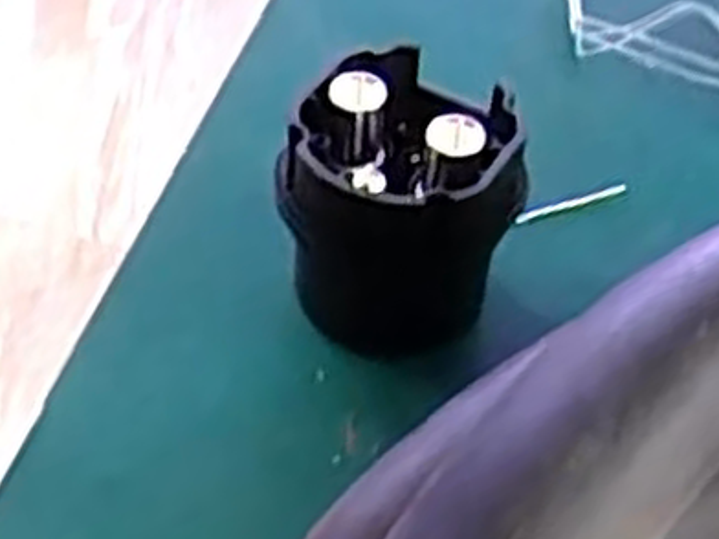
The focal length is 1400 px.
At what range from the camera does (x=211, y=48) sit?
1956 mm

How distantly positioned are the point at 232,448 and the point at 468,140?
4.74 inches

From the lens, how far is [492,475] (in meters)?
0.255

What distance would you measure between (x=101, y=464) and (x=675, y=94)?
0.270 metres

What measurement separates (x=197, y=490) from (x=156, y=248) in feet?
0.308

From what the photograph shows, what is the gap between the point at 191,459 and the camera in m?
0.433

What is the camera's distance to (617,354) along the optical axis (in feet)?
0.862

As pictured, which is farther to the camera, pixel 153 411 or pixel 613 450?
pixel 153 411

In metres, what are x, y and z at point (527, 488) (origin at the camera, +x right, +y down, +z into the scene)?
(0.029, 0.038, 0.244)

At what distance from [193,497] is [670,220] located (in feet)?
0.628

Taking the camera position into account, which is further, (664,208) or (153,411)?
(664,208)

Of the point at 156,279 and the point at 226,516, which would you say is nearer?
the point at 226,516

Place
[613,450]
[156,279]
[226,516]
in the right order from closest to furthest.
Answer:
1. [613,450]
2. [226,516]
3. [156,279]

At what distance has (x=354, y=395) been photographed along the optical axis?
44.1 cm

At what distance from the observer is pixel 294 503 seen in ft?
1.389

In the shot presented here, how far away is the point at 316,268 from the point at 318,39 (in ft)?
0.450

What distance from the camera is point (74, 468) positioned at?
0.427 meters

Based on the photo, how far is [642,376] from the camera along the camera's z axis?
0.846ft

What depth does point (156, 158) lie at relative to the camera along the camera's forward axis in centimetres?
177.2

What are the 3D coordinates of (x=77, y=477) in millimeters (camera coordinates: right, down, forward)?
(-87, 64, 426)

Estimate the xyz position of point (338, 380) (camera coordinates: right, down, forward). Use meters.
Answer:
(-0.007, 0.036, 0.447)

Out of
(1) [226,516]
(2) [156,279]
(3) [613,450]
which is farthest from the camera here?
(2) [156,279]

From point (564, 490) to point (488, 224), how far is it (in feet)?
0.686
